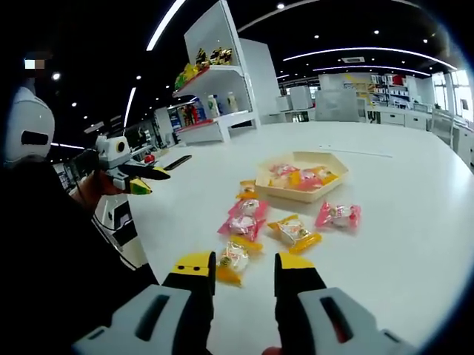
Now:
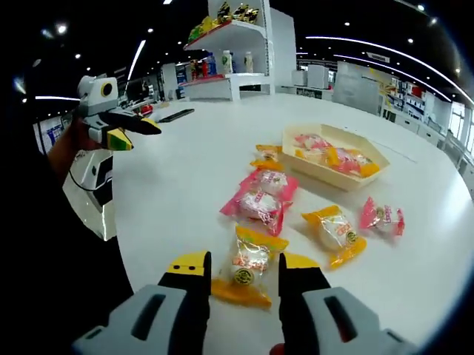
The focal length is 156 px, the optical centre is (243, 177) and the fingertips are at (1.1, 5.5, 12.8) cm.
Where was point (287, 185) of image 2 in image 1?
[259, 207]
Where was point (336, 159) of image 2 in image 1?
[298, 180]
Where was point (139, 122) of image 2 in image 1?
[151, 171]
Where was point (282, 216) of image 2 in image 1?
[257, 228]
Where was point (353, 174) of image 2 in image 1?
[314, 187]
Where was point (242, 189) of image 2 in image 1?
[231, 215]
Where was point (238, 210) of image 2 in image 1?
[228, 229]
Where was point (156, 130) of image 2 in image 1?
[166, 176]
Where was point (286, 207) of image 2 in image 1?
[261, 222]
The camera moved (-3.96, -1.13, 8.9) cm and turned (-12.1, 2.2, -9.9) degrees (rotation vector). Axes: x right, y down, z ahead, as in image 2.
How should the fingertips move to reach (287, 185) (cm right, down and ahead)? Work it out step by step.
In image 1: (259, 207)
Lens distortion: small
With the camera's turn undone = (259, 207) rotated by (12.1, -2.2, 9.9) degrees = (250, 176)
Parallax in x = 250 - 287 = -37 px
Pixels from centre = 250 - 243 = 7 px
Depth = (focal length × move right - pixels from centre × move ahead) / parallax = (156 × (-3.96) - 7 × 8.9) / (-37) = (-617.76 - 62.3) / (-37) = -680.06 / (-37) = 18.4 cm
Right of the camera = (x - centre x) × depth / focal length = (287 - 243) × 18.4 / 156 = 5.2 cm
Down from the camera = (y - centre y) × depth / focal length = (185 - 177) × 18.4 / 156 = 0.9 cm
From the fingertips = (right, down, depth) - fingertips = (5.2, 0.9, 18.4) - (1.1, 5.5, 12.8) = (4.1, -4.6, 5.6) cm
Between the fingers? no
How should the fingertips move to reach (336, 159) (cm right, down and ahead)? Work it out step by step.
In image 1: (298, 180)
Lens distortion: too large to triangulate
Estimated depth ≈ 19.9 cm
Right of the camera ≈ 13.6 cm
Down from the camera ≈ -2.7 cm
From the fingertips = (right, down, depth) - fingertips = (13.6, -2.7, 19.9) - (1.1, 5.5, 12.8) = (12.5, -8.2, 7.1) cm
Between the fingers? no
